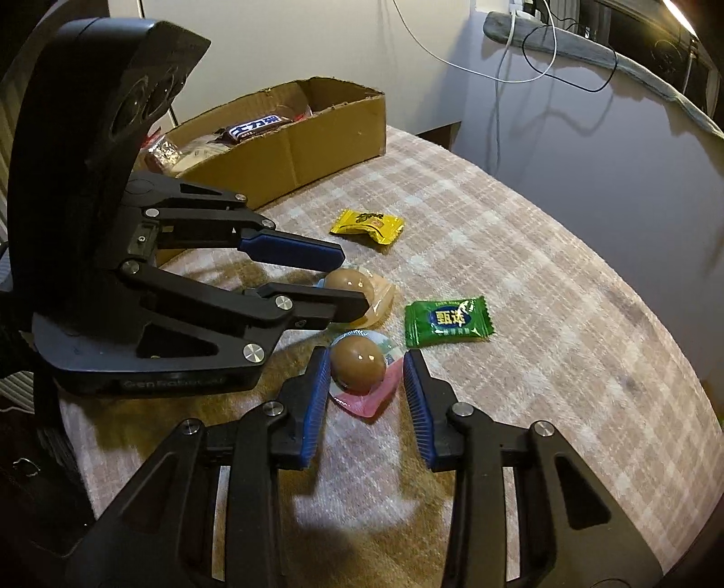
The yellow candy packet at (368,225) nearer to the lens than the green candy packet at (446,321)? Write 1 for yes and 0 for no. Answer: 0
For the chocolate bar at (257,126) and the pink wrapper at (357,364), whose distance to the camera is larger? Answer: chocolate bar
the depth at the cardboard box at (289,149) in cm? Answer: 19.0
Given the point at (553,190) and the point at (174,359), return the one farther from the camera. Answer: point at (553,190)
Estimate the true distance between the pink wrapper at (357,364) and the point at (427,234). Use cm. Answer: 10.6
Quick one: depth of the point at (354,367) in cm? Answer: 11.7
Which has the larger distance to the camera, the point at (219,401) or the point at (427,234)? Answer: point at (427,234)
